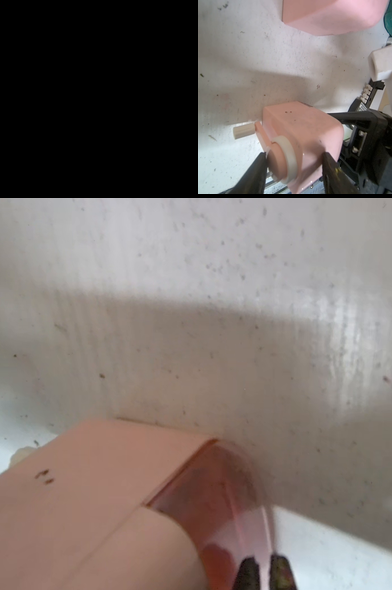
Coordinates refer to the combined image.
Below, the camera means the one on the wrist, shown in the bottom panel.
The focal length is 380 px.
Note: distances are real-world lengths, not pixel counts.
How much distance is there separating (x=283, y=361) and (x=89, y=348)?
0.067 meters

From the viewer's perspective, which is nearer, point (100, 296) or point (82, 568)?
point (82, 568)

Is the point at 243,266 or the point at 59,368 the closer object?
the point at 243,266

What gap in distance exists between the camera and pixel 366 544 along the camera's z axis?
103 mm

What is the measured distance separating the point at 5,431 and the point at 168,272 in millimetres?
122

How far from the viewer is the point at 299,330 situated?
0.088 m

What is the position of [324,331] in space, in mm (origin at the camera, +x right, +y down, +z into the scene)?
(30, -14, 84)

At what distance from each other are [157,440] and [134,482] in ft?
0.053

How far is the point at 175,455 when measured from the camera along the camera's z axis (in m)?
0.115

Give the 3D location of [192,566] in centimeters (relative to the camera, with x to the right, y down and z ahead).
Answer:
(0.0, 3.6, 9.1)

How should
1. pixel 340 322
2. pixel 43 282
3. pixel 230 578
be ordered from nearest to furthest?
1. pixel 340 322
2. pixel 230 578
3. pixel 43 282

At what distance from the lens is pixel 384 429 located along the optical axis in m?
0.086

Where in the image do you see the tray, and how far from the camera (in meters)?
(230, 504), 0.113 meters

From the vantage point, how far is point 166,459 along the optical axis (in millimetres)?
115

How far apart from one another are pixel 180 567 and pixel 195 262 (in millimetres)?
67

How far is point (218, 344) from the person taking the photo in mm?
102

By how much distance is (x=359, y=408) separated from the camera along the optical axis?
8.8 centimetres

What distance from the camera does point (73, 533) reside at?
97mm
